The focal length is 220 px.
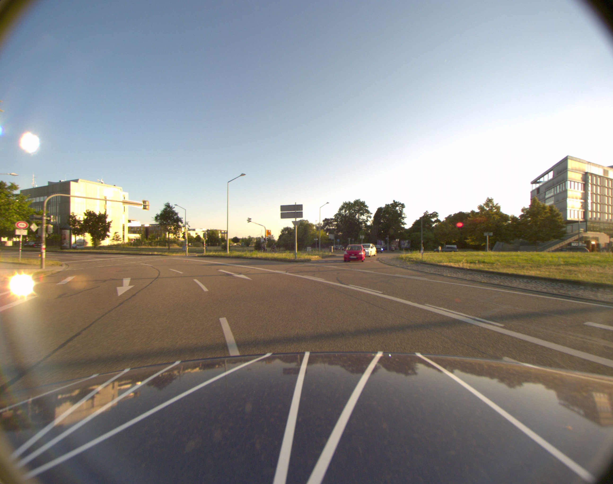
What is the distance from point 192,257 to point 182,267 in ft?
31.6

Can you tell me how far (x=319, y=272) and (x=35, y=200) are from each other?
3303 cm

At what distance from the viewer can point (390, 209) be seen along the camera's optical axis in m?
67.4

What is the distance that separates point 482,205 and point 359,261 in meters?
51.5

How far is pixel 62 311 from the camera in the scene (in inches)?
221

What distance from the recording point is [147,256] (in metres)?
28.6

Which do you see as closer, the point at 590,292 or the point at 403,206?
the point at 590,292

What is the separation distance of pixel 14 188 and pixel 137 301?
31472mm

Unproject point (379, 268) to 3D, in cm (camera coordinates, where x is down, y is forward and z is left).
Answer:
(148, 1305, -436)

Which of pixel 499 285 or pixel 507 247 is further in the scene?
pixel 507 247

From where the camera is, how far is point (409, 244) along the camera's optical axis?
2815 inches

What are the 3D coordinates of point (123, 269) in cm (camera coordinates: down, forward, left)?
(175, 1514, 1294)

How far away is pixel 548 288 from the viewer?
7001 millimetres

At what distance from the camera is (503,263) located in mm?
12635

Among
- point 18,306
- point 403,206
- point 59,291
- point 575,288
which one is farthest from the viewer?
point 403,206

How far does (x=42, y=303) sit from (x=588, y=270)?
21.7 meters

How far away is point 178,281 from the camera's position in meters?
9.96

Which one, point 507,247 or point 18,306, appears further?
point 507,247

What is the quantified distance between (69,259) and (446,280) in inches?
1400

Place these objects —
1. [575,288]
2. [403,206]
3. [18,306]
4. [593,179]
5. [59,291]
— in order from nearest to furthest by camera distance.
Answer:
[18,306] → [575,288] → [59,291] → [403,206] → [593,179]

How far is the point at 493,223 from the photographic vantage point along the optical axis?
48565mm

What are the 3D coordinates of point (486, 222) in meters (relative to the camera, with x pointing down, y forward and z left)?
(-5.13, 51.29, -42.67)

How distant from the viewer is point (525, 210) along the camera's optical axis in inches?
1961
